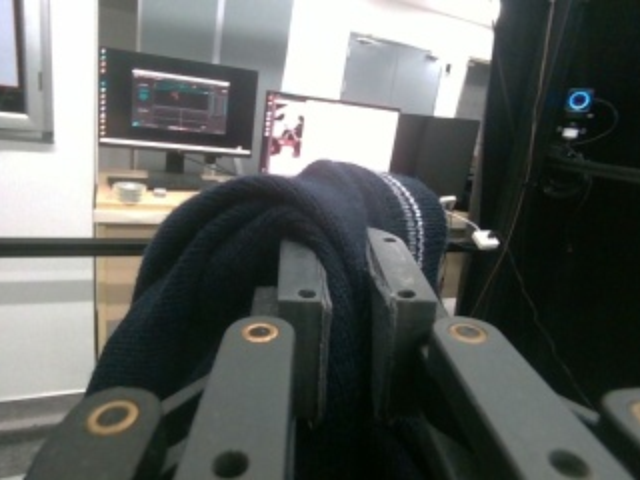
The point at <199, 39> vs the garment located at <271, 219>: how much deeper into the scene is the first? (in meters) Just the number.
1.77
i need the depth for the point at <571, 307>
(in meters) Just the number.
1.57
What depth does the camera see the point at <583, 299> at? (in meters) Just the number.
1.53
